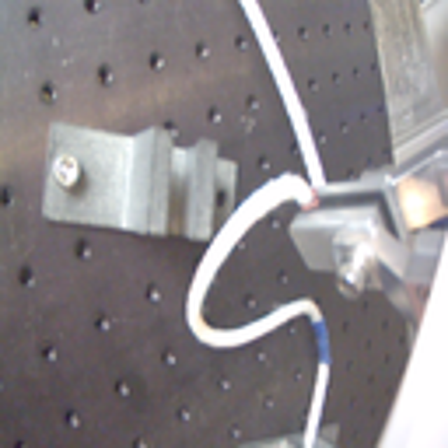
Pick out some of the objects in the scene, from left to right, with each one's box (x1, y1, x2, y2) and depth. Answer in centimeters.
gray metal bracket: [42, 122, 238, 242]; 12.9 cm
silver screw: [52, 154, 80, 189]; 12.8 cm

